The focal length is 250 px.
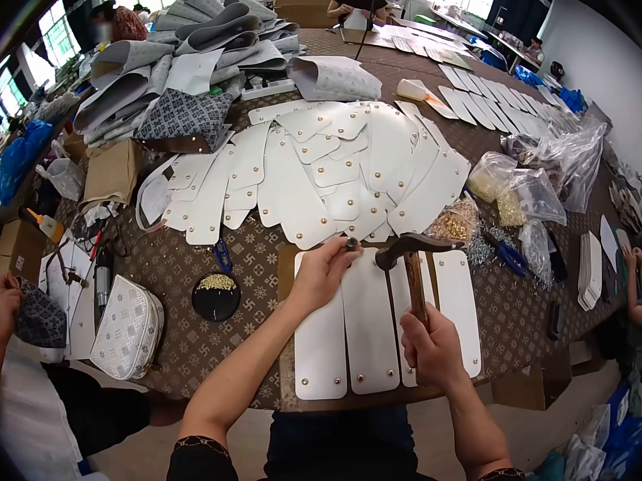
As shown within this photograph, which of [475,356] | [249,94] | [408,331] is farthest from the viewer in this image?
[249,94]

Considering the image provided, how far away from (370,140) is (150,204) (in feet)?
1.831

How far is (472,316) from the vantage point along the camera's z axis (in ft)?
1.333

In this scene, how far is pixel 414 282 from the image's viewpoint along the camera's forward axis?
29.5 cm

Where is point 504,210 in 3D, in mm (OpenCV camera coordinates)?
(506, -87, 540)

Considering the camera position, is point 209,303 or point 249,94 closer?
point 209,303

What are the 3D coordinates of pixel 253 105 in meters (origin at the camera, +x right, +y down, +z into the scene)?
(-0.224, -0.451, 0.708)

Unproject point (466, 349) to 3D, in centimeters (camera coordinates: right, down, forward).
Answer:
(27.8, 20.6, 37.9)

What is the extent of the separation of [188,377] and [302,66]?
3.244ft

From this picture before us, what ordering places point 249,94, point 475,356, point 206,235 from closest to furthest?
point 475,356 → point 206,235 → point 249,94

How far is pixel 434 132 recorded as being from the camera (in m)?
0.636

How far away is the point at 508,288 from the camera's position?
17.72 inches

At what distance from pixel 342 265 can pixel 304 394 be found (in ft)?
0.748

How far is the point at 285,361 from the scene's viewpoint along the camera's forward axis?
0.385 m

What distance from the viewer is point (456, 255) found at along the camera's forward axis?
47.0 cm

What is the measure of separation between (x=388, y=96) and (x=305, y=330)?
2.695ft

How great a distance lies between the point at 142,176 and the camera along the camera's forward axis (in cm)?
54.6

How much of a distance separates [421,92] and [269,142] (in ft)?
1.985

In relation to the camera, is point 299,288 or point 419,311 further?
point 299,288

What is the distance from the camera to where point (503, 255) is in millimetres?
485

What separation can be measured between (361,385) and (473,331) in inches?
9.63

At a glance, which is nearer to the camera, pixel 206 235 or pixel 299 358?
pixel 299 358

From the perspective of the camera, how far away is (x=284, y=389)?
361 mm
